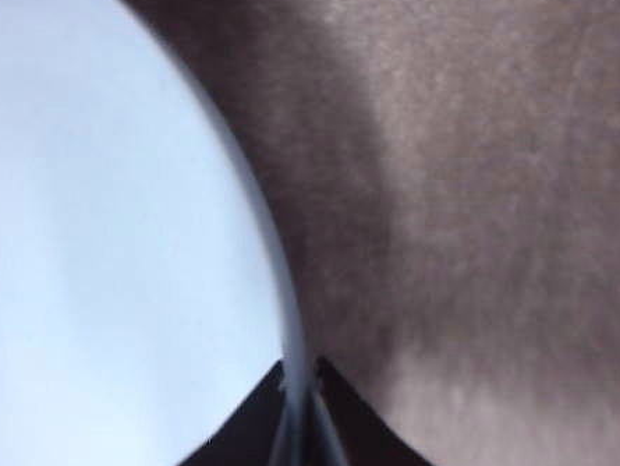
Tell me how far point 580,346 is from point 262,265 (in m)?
0.071

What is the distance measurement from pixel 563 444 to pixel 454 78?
0.081 meters

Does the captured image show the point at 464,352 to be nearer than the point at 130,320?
Yes

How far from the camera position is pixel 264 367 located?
146mm

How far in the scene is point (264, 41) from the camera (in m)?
0.151

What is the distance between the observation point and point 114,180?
0.162 meters

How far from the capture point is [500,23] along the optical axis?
130 mm

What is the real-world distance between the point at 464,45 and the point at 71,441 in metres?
0.147

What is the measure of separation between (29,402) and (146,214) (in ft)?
0.235

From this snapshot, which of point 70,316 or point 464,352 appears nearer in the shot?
point 464,352

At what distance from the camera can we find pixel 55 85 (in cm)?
16.4

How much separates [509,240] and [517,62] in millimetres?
36

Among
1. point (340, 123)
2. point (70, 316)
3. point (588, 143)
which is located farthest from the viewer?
point (70, 316)

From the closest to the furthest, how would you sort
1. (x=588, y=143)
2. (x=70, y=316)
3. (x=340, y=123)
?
(x=588, y=143) → (x=340, y=123) → (x=70, y=316)

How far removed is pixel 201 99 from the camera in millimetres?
151

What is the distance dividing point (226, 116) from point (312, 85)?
2.4 cm

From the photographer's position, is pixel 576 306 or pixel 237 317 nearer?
pixel 576 306

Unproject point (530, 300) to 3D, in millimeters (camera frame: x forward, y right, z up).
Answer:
(133, 47, -14)

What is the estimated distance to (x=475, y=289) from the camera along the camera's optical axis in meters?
0.137

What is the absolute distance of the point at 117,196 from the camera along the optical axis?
162 mm

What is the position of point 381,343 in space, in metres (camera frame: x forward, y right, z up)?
(0.147, 0.017, -0.026)

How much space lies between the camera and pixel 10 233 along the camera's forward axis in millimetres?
179

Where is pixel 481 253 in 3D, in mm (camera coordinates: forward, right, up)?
(136, 37, -4)
